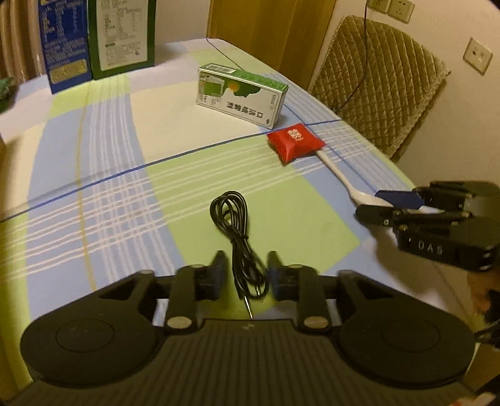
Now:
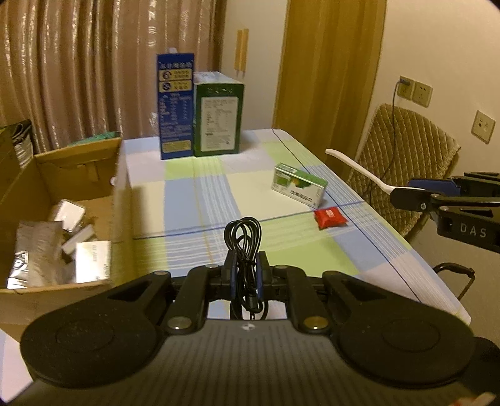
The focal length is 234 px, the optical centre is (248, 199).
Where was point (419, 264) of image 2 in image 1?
hidden
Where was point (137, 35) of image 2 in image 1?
out of view
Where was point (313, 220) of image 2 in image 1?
[267, 149]
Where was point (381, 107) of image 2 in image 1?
[347, 18]
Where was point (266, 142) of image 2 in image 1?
[196, 52]
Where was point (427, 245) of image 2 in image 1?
hidden
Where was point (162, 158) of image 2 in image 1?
[53, 91]
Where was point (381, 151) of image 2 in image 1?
[348, 68]
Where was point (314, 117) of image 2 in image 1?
[262, 24]
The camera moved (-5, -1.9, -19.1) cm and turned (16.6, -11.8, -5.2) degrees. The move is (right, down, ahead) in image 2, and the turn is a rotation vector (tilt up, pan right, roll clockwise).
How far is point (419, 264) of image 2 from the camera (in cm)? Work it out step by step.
Same point in image 1: hidden, so can't triangulate
Depth by eye: about 35.9 cm
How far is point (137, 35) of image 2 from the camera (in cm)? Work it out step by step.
Same point in image 1: out of view, so can't triangulate
Depth by eye: about 107.1 cm
